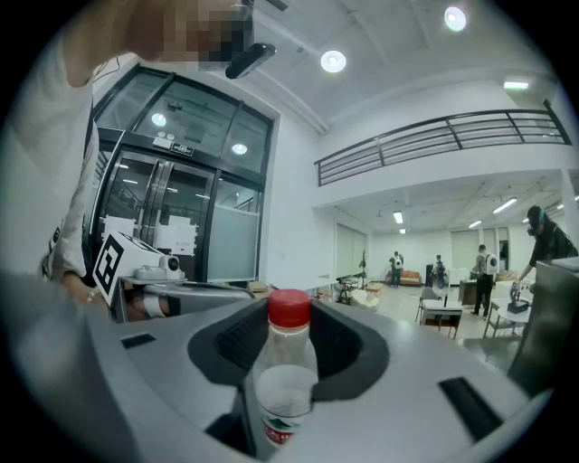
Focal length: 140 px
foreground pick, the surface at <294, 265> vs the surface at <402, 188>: the surface at <402, 188>
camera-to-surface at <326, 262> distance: 11.7 feet
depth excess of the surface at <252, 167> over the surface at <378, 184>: 1.4 feet
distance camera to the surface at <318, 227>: 11.2 feet
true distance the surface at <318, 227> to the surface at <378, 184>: 5.7 feet
